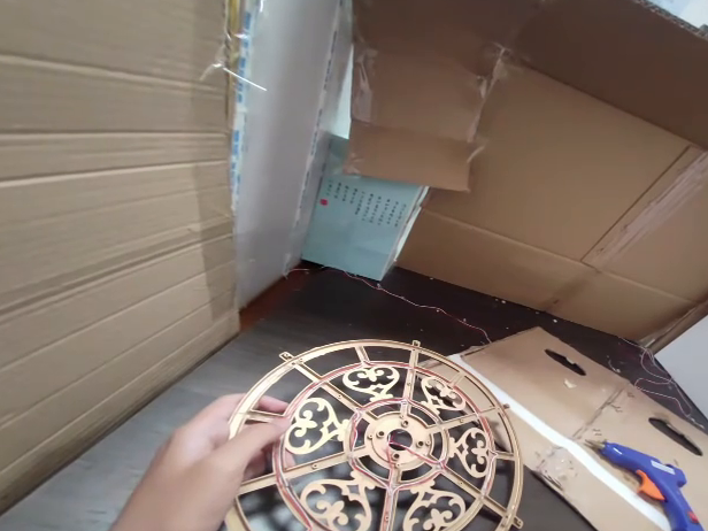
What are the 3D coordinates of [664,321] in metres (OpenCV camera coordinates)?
(0.638, 0.144, 0.609)

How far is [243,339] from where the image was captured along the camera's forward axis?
45.2cm

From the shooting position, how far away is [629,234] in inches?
21.36

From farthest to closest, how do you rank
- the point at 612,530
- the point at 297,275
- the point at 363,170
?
1. the point at 297,275
2. the point at 363,170
3. the point at 612,530

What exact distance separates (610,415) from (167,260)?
0.556 meters

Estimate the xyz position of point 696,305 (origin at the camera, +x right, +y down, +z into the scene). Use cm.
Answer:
(66.5, 9.3, 56.2)

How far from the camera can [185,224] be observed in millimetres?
333

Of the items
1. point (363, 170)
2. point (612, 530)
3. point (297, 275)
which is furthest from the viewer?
point (297, 275)

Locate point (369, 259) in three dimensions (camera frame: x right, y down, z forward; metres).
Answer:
(0.031, -0.013, 0.653)

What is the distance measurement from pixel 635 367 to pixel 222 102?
2.523ft

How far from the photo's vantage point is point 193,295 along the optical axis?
0.370m

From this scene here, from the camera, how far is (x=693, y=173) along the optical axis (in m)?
0.460

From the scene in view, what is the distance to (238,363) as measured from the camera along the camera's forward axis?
40.6 centimetres

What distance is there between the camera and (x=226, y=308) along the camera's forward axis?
43.0 centimetres

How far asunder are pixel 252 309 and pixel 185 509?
0.339 meters

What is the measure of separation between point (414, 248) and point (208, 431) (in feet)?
1.746

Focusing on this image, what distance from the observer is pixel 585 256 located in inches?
23.36

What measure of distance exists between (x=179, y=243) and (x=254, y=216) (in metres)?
0.121

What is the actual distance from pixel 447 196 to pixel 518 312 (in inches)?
12.91

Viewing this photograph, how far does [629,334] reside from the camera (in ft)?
2.170

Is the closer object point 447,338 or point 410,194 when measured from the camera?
point 447,338

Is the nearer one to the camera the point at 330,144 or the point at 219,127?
the point at 219,127

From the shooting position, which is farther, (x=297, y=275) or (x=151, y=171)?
(x=297, y=275)
